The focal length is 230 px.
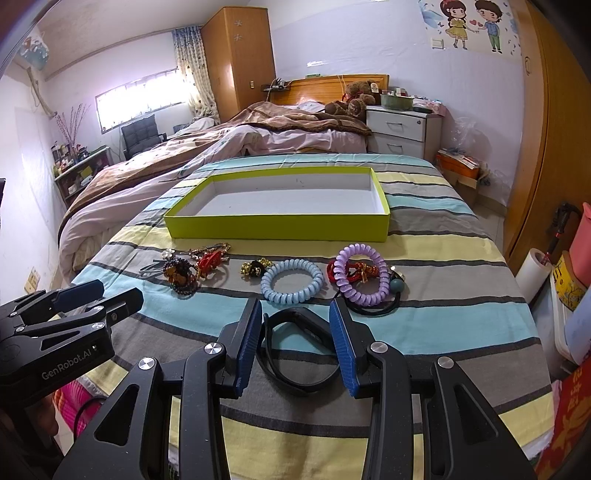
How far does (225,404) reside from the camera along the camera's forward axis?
118 millimetres

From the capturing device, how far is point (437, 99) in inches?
43.37

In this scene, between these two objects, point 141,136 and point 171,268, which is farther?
point 141,136

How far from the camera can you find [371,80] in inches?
51.87

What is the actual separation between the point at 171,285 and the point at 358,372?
7.93 inches

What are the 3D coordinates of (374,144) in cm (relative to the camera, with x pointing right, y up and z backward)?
(51.1, 65.3, -127.3)

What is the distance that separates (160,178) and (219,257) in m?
0.673

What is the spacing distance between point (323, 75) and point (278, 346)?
2379 mm

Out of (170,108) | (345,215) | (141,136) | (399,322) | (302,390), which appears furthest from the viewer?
(170,108)

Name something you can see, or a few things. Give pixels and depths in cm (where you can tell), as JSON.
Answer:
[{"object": "black band", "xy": [296, 314]}, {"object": "empty yellow-green box", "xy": [277, 229], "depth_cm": 24.5}, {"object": "wooden wardrobe", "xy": [554, 148]}, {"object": "purple coil tie", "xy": [344, 281]}, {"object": "blue coil tie", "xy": [268, 284]}]

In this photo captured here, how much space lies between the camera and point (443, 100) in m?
1.070

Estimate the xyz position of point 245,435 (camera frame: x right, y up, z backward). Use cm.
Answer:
(-2.9, -11.4, -10.1)

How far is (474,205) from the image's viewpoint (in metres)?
1.208

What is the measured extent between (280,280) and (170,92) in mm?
3224

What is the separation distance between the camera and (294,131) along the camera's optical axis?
108.7 cm

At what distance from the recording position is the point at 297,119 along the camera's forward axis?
1.303m

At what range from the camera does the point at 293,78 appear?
2007mm

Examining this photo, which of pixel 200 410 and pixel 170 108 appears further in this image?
pixel 170 108
